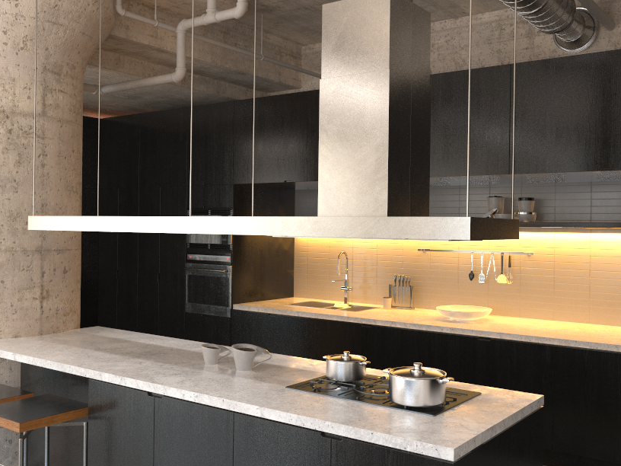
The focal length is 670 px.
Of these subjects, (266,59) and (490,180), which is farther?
(266,59)

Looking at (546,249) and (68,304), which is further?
(546,249)

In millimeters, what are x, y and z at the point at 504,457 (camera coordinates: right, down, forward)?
(819, 944, 2815)

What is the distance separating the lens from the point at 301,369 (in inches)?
148

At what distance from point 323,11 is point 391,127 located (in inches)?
26.6

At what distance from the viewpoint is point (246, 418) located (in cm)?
303

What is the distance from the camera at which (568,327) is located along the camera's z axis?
5.47 m

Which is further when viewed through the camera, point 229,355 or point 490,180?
point 490,180

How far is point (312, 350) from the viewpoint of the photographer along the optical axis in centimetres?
626

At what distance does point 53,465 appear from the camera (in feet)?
14.9

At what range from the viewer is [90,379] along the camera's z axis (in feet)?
12.2

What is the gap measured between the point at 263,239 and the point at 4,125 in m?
3.13

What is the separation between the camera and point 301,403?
9.99ft

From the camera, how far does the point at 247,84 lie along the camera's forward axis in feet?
24.6

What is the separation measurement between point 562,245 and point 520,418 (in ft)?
10.7

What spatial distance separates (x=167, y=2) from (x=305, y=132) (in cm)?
164

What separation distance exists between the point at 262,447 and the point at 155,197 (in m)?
5.05

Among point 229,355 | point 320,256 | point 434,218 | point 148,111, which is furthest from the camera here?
point 148,111

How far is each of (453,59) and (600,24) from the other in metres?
1.37

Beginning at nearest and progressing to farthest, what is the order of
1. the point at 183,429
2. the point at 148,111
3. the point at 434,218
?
the point at 434,218, the point at 183,429, the point at 148,111

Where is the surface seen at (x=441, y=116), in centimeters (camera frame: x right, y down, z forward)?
(106, -95, 547)

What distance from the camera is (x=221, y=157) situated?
6984 millimetres

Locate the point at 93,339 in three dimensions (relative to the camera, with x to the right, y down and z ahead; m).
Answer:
(-1.49, 0.73, 4.69)
